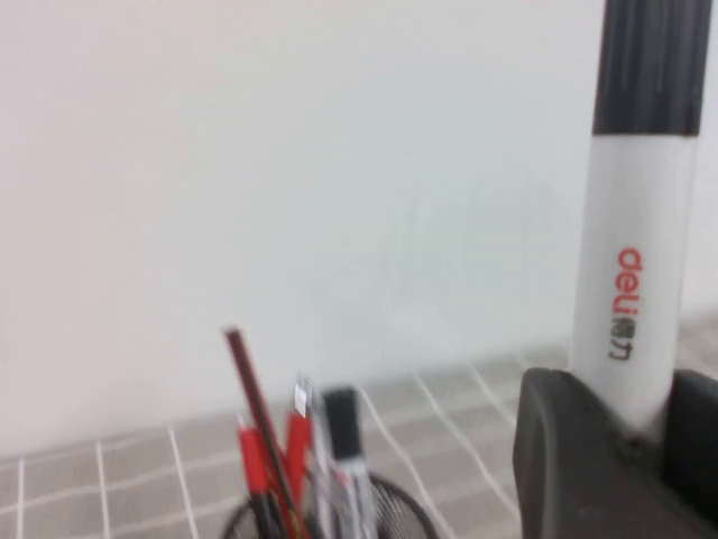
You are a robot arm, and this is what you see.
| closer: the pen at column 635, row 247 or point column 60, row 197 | pen at column 635, row 247 |
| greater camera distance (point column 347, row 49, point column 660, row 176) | point column 347, row 49 |
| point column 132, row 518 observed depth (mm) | 429 |
